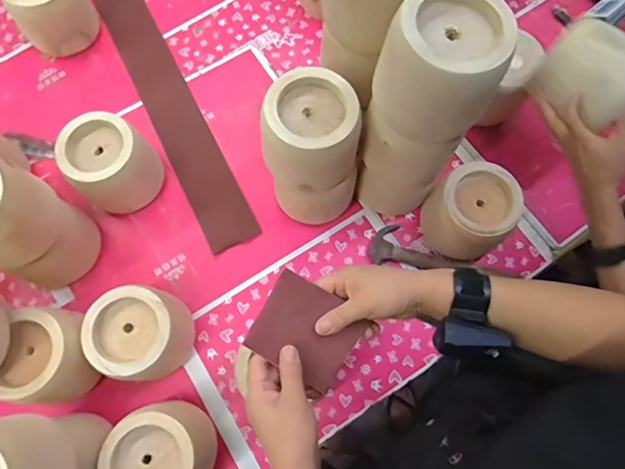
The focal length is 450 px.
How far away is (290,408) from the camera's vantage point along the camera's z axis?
0.429 meters

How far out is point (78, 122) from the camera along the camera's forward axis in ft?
2.290

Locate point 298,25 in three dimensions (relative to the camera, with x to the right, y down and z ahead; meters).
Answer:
(-0.030, -0.434, 0.930)

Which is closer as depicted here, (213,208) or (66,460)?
(66,460)

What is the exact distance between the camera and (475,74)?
1.436ft

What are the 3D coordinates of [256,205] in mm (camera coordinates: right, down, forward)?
(-100, -53, 806)

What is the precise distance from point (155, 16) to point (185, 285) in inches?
22.89

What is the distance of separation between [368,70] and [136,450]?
1.958ft

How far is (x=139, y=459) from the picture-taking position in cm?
59.2

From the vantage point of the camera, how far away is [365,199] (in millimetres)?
802

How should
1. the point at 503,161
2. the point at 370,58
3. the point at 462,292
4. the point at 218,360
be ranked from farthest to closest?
the point at 503,161 > the point at 218,360 > the point at 370,58 > the point at 462,292

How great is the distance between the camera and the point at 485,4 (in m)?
0.471

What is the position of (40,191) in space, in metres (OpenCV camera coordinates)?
(-0.388, -0.061, 0.638)

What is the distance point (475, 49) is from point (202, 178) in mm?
522

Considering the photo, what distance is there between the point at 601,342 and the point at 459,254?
1.109 ft

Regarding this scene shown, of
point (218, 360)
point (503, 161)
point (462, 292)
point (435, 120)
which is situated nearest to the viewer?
point (462, 292)

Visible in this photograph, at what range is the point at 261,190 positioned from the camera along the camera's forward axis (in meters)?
0.814

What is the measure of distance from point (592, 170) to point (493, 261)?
236mm

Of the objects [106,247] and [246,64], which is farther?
[246,64]

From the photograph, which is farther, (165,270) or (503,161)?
(503,161)

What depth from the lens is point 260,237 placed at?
793 mm

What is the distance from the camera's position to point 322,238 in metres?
0.793

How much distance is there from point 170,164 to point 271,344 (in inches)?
19.20
